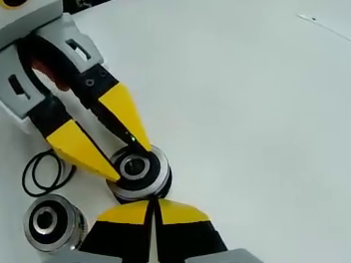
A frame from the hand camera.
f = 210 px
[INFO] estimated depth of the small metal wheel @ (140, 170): 128 mm.
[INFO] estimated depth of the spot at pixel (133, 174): 126 mm.
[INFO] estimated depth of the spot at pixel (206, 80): 210 mm.
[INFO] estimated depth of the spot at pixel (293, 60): 221 mm.
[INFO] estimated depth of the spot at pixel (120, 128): 133 mm.
